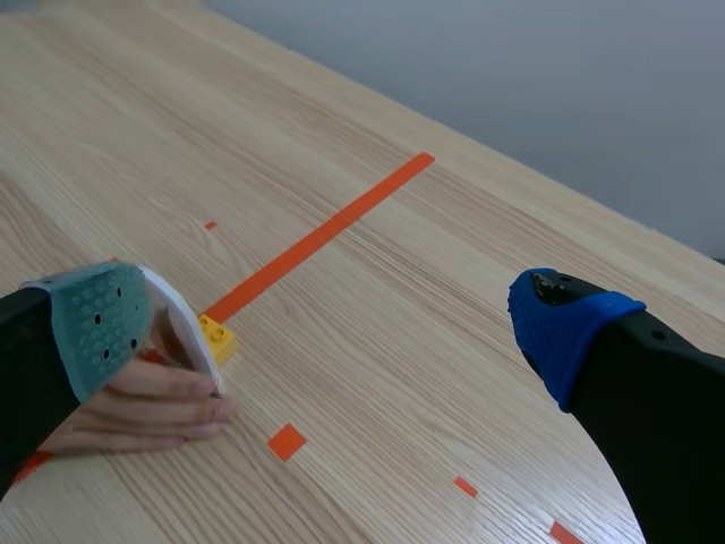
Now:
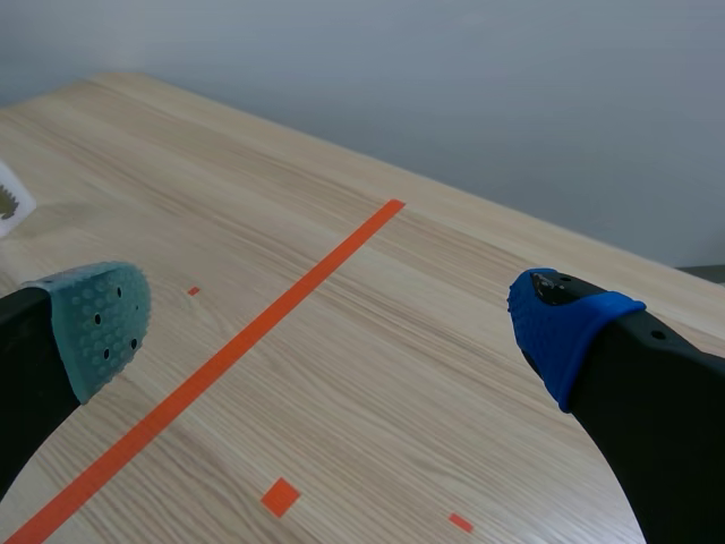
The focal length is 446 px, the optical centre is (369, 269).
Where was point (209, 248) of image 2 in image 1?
[228, 182]
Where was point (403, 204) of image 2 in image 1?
[433, 158]
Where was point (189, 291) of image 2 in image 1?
[206, 225]
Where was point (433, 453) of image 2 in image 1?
[443, 416]
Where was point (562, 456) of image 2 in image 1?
[572, 433]
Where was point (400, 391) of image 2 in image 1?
[415, 351]
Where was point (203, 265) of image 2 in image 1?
[221, 200]
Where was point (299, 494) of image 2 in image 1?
[305, 441]
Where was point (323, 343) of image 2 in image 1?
[340, 294]
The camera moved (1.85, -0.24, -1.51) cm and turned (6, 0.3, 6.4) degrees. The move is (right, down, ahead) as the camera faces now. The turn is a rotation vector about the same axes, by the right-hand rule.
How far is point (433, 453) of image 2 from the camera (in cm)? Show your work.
Same point in image 1: (443, 416)
Lens distortion: small
Corrected for the turn = (443, 416) rotated by (-6, -0.3, -6.4) degrees = (463, 460)
Shift in x = 463 - 433 = 30 px
Pixels from centre = 463 - 369 = 94 px
Depth = (focal length × move right - pixels from centre × move ahead) / shift = (446 × 1.85 - 94 × (-1.51)) / 30 = (825.1 - (-141.94)) / 30 = 967.04 / 30 = 32.2 cm
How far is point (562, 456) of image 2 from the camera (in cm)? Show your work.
Same point in image 1: (572, 433)
Lens distortion: small
Corrected for the turn = (572, 433) rotated by (-6, -0.3, -6.4) degrees = (598, 463)
Shift in x = 598 - 562 = 36 px
Pixels from centre = 598 - 369 = 229 px
Depth = (focal length × move right - pixels from centre × move ahead) / shift = (446 × 1.85 - 229 × (-1.51)) / 36 = (825.1 - (-345.79)) / 36 = 1170.89 / 36 = 32.5 cm
